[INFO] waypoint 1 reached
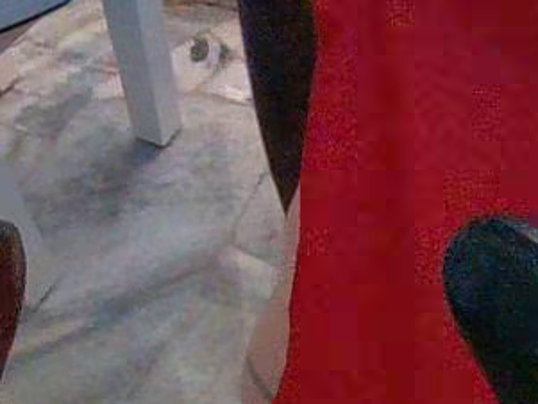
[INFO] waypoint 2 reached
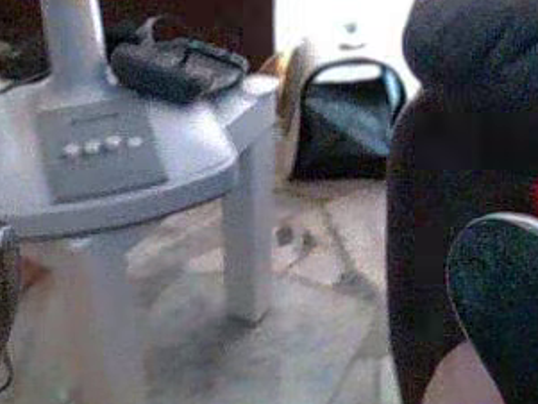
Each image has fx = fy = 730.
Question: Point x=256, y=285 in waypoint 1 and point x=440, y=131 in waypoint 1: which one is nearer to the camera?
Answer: point x=440, y=131 in waypoint 1

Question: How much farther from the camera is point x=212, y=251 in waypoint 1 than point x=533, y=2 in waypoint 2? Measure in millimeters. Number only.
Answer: 391

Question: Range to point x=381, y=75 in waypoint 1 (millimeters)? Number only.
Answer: 353

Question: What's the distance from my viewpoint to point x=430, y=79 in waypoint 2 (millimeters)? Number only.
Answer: 485

